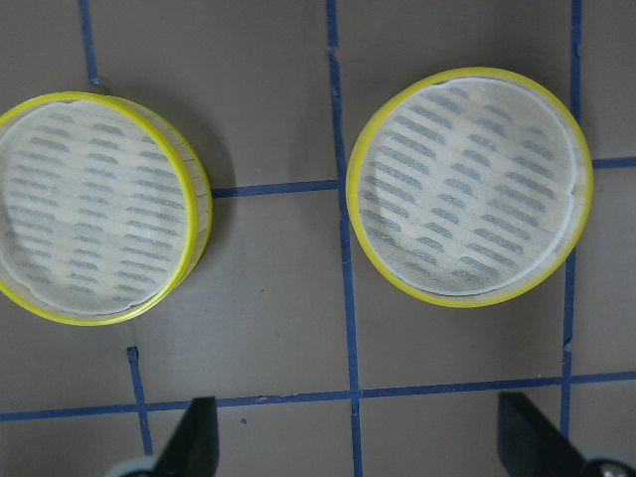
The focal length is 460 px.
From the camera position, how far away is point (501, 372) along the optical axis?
0.51 meters

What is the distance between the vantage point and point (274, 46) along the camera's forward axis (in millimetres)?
455

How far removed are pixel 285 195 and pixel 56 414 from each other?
14.63 inches

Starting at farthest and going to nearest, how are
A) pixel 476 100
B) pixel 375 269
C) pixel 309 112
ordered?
1. pixel 375 269
2. pixel 309 112
3. pixel 476 100

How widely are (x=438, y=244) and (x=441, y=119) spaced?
0.402ft

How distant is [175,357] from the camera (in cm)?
51.7

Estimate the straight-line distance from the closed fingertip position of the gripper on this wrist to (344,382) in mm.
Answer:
374

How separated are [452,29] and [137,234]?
0.37 m

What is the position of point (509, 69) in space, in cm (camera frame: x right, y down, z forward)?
(18.7, -16.8, 45.6)

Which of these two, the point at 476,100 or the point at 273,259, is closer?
the point at 476,100

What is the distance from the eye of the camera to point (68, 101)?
0.41m

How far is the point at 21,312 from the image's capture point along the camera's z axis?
51.0 cm

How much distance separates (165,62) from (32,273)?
0.828 feet

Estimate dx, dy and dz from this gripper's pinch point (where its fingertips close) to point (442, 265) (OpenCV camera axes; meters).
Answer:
(0.113, -0.030, 0.309)

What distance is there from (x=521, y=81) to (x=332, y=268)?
0.827 feet

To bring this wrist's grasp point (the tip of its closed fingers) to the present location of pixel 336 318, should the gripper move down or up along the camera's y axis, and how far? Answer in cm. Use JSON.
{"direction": "down", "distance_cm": 3.0}

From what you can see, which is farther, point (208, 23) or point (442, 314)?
point (442, 314)

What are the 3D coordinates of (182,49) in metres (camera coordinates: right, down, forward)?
(-0.136, -0.187, 0.457)

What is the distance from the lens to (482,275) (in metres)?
0.47

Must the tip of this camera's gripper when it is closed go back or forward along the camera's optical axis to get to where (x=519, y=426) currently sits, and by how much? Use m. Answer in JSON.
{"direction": "back", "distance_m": 0.029}

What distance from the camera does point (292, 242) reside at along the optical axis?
492mm

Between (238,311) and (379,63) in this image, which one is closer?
(379,63)

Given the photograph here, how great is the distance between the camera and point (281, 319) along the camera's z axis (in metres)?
0.51

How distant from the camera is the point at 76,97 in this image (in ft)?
1.33

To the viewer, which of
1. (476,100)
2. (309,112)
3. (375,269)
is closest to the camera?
(476,100)

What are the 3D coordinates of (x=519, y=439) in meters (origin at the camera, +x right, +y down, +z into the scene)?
(0.056, 0.057, 0.131)

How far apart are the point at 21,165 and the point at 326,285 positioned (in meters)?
0.33
